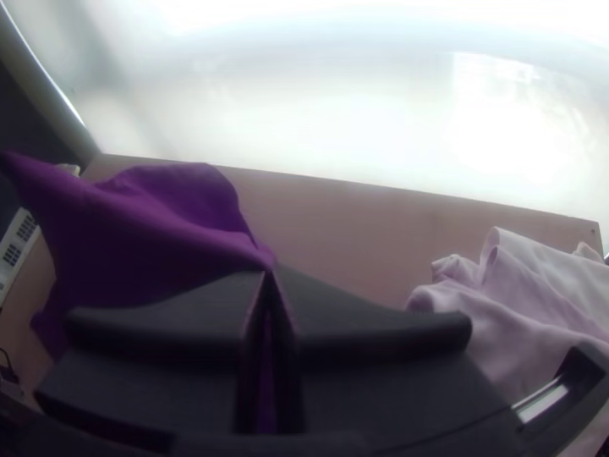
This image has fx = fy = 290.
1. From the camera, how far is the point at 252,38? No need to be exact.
42 cm
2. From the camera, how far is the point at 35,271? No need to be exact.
50 cm
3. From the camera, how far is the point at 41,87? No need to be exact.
79 cm
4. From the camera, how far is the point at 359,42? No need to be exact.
38 cm
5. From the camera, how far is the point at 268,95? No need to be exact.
53 cm
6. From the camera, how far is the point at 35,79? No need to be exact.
75 cm
